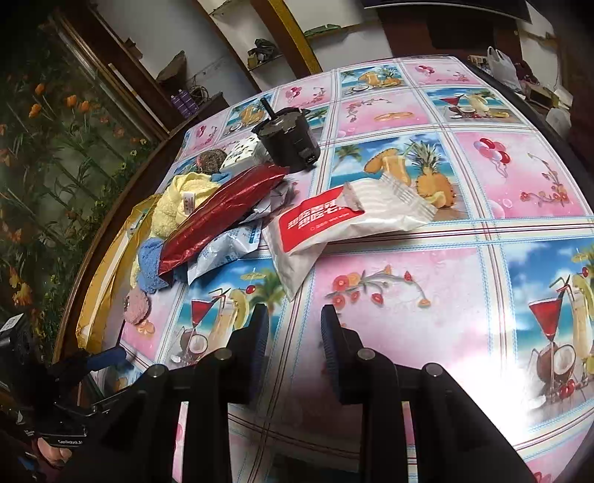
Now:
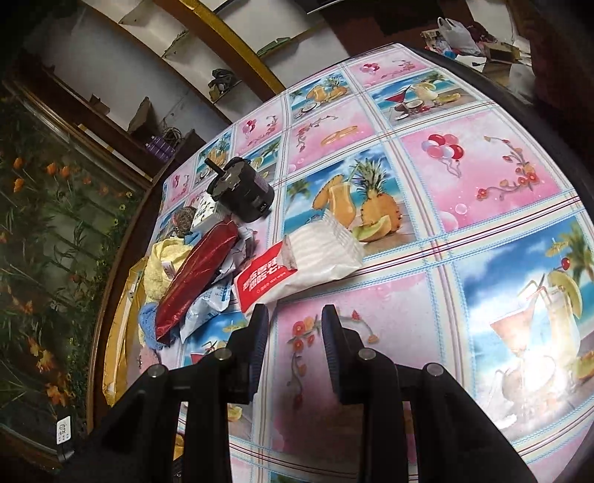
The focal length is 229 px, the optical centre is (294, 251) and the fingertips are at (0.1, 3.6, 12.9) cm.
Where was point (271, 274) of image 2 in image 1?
[330, 214]
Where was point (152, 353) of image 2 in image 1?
[143, 295]
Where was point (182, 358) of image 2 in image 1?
[180, 304]
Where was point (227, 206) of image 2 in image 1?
[270, 151]
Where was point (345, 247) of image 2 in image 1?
[410, 205]
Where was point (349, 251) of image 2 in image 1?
[415, 209]
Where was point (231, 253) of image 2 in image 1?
[270, 195]
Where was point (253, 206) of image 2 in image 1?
[300, 156]
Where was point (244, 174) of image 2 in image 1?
[299, 122]
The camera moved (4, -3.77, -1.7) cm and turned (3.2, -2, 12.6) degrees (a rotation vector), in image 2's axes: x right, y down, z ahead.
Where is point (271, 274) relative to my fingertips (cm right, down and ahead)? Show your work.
Same point in image 1: (330, 214)
Lens distortion: small
Without the rotation = (330, 214) rotated by (-3.2, 2, -12.6) degrees = (330, 219)
Disparity in x = 330 - 271 = 59 px
Pixels from centre = 330 - 294 = 36 px
Depth = (focal length × move right - pixels from centre × move ahead) / disparity = (229 × 4 - 36 × (-1.7)) / 59 = (916 - (-61.2)) / 59 = 977.2 / 59 = 16.6 cm
Right of the camera = (x - centre x) × depth / focal length = (271 - 294) × 16.6 / 229 = -1.7 cm
Down from the camera = (y - centre y) × depth / focal length = (274 - 251) × 16.6 / 229 = 1.7 cm
From the fingertips = (right, down, depth) - fingertips = (-1.7, 1.7, 16.6) - (0.1, 3.6, 12.9) = (-1.8, -1.9, 3.7) cm
Between the fingers? no
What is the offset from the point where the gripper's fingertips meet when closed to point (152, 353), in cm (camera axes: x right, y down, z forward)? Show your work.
Same point in image 1: (143, 295)
Lens distortion: too large to triangulate
Depth by eye ≈ 26.0 cm
Right of the camera ≈ -20.5 cm
Down from the camera ≈ 14.6 cm
From the fingertips = (right, down, depth) - fingertips = (-20.5, 14.6, 26.0) - (0.1, 3.6, 12.9) = (-20.6, 11.0, 13.1) cm
Between the fingers? no
